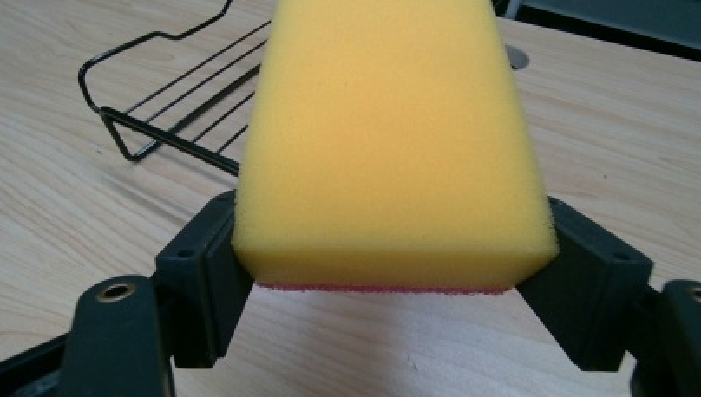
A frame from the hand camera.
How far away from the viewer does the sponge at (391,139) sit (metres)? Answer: About 0.084 metres.
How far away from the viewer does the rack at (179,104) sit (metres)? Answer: About 0.285 metres.
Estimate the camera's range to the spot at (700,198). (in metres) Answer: About 0.240 metres.
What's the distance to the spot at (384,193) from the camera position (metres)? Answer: About 0.078 metres.
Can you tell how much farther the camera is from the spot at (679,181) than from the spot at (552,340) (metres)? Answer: About 0.074 metres.
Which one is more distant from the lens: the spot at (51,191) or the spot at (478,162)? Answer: The spot at (51,191).
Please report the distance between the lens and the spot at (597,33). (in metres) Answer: About 1.486 metres.
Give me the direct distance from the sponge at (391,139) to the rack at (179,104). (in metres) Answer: About 0.251 metres.
